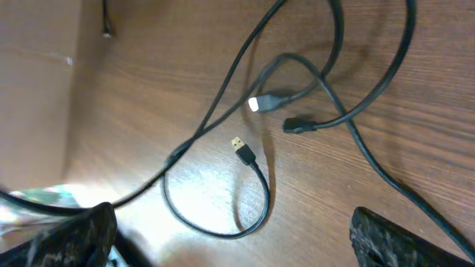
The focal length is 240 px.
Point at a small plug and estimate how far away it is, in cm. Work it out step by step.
Location: (297, 125)
Edges: (283, 125), (314, 125)
Apparent span = 314 - 283 = 31 px
True span ≈ 3.2 cm
Depth = focal length · true span / apparent span = 240 · 3.2 / 31 = 24.8 cm
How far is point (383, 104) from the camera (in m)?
0.196
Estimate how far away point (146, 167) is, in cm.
43.7
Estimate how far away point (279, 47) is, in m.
0.261
